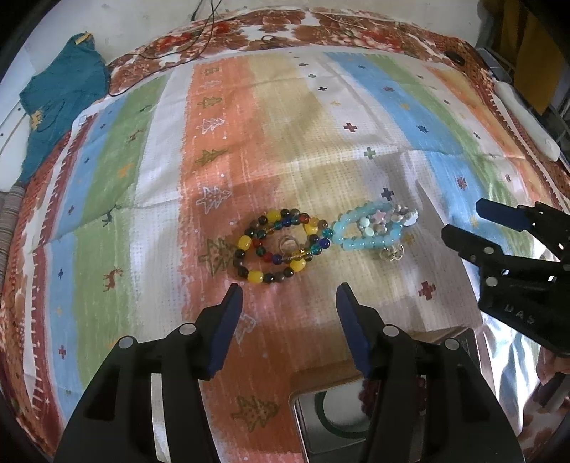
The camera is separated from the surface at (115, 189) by 23.0 cm.
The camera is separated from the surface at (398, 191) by 22.8 cm.
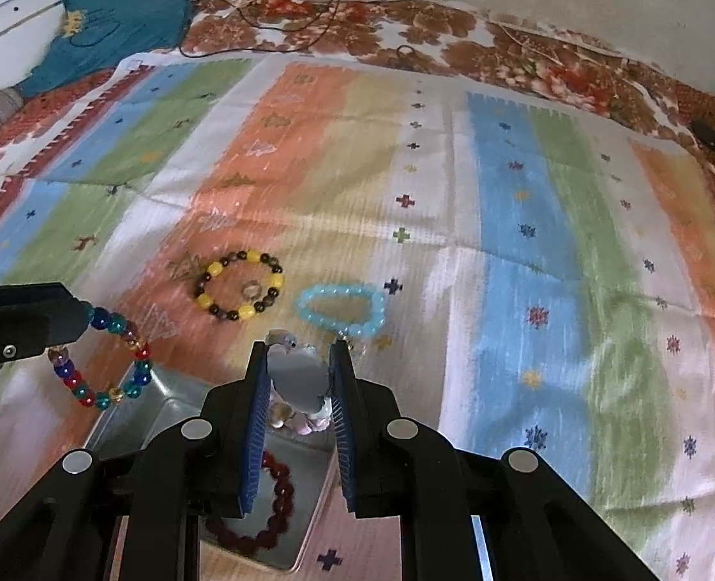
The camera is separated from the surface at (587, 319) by 33.7 cm.
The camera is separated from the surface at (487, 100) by 59.1 cm.
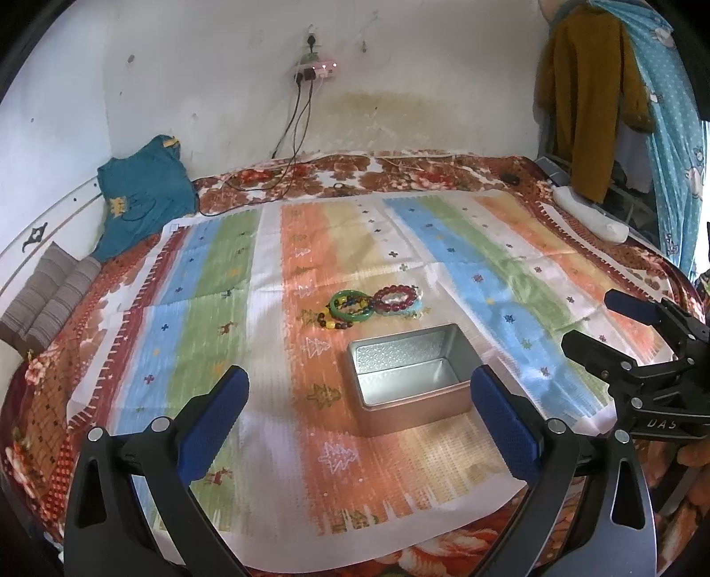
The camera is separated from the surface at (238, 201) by 81.7 cm.
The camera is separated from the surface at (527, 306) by 44.5 cm.
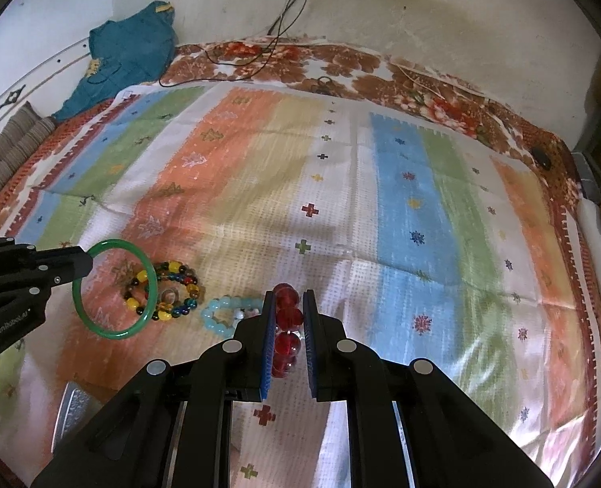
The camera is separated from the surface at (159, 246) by 25.3 cm.
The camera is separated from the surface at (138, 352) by 18.7 cm.
